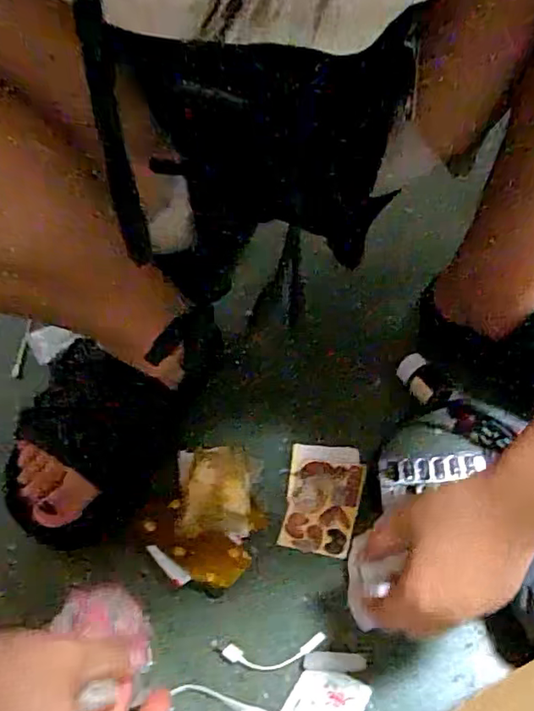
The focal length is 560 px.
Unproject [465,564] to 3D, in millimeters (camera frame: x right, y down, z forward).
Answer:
(107, 114, 275)

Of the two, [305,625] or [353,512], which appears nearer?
[305,625]

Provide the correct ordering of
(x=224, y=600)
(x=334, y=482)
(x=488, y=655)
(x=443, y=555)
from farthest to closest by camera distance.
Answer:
1. (x=334, y=482)
2. (x=224, y=600)
3. (x=488, y=655)
4. (x=443, y=555)

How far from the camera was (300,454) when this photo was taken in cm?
48.3

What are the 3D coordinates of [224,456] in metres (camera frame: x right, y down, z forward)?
(-0.036, 0.092, 0.482)

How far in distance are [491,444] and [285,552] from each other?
8.11 inches

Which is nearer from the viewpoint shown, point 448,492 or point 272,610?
point 448,492

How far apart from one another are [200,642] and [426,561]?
20.2 cm

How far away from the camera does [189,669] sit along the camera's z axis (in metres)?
0.38

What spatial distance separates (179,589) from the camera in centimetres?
41.1

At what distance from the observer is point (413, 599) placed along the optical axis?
0.28m

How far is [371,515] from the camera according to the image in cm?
43.9

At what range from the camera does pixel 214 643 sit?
388 millimetres

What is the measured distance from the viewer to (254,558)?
0.43m

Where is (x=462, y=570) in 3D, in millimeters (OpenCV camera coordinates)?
(106, 118, 276)

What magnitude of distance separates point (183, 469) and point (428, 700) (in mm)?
268

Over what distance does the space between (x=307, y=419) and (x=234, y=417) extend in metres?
0.06

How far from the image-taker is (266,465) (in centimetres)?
48.0

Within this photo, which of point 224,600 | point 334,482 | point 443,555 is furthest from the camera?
point 334,482

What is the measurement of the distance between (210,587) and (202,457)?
0.11 m

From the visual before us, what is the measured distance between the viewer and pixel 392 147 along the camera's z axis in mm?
485

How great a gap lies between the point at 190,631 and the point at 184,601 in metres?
0.02

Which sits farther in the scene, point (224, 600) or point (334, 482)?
point (334, 482)
